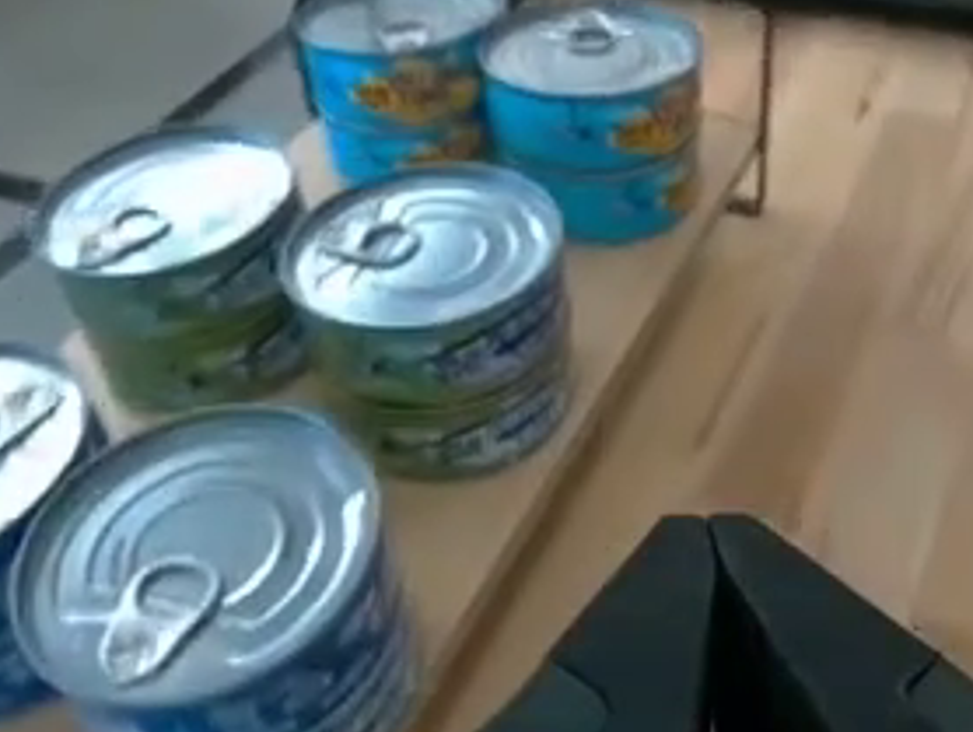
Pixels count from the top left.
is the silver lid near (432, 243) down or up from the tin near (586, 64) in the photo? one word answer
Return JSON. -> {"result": "down"}
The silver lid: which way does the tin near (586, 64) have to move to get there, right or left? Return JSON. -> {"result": "left"}
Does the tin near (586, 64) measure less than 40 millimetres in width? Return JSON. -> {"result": false}
